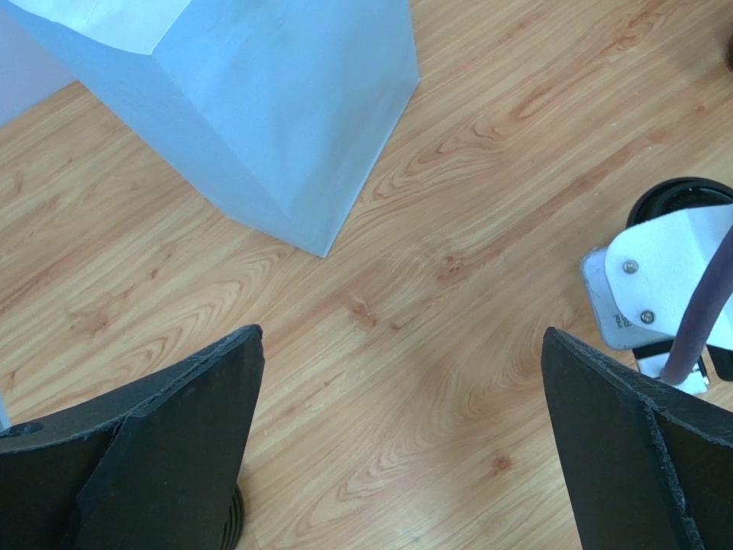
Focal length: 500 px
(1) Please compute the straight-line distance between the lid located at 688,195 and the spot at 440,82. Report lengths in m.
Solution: About 0.272 metres.
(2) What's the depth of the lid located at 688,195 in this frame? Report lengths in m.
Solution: About 0.314 metres.
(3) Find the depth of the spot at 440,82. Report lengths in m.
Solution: About 0.499 metres.
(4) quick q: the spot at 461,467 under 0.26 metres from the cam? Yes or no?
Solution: No.
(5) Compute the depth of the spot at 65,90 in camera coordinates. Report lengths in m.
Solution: About 0.583 metres.
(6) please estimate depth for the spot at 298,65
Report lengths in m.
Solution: About 0.300 metres.
